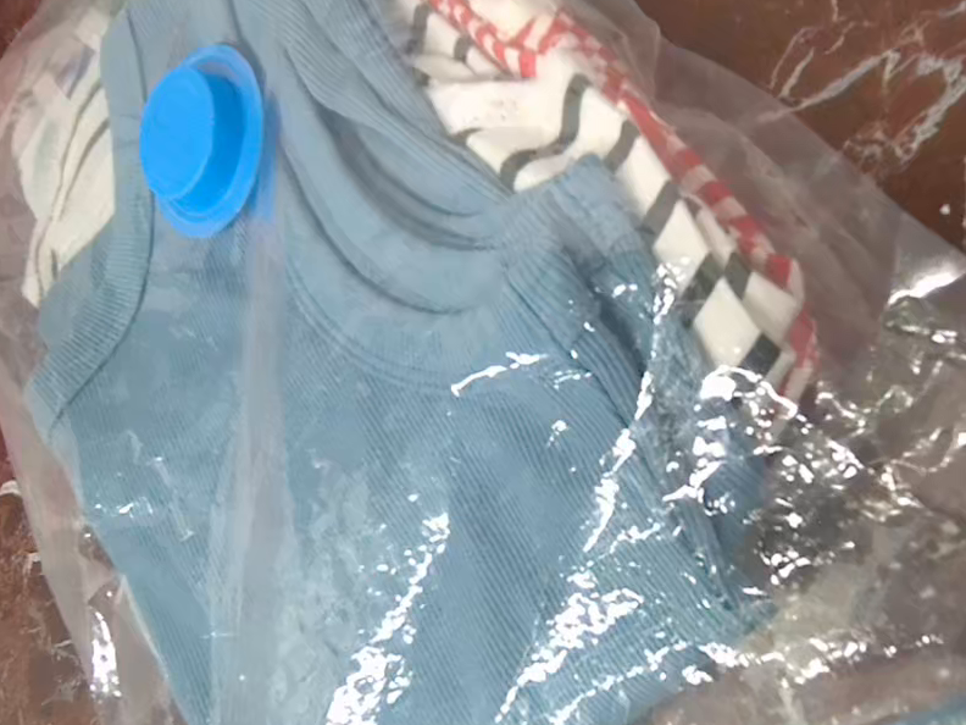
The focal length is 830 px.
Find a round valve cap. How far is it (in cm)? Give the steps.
Position in the image: (201, 142)
Opposite edges: (200, 46), (210, 239)
Size in the image = √((210 − 200)² + (239 − 46)²) = 193 px
Real size ≈ 5.6 cm
Depth = focal length × real size ÷ size in the image = 830 × 5.6 ÷ 193 = 24.1 cm
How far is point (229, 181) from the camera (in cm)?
22.7
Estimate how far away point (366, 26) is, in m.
0.224
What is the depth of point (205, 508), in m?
0.248
